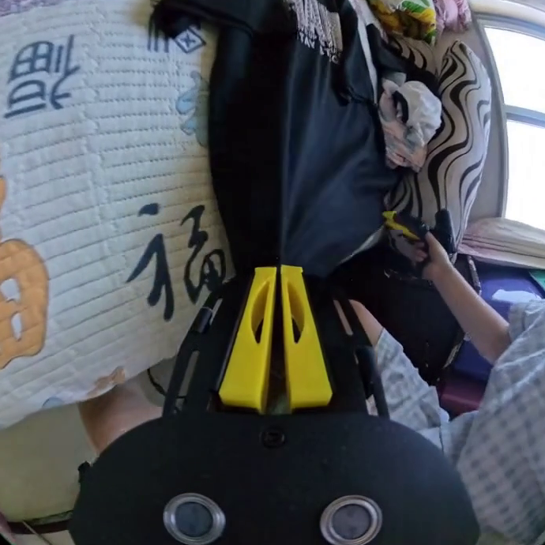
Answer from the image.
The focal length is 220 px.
[INFO] depth reading for the spot at pixel 392,118: 550 mm
[INFO] distance between the spot at pixel 433,167 and the spot at pixel 392,118: 227 mm
[INFO] depth of the spot at pixel 425,93: 480 mm
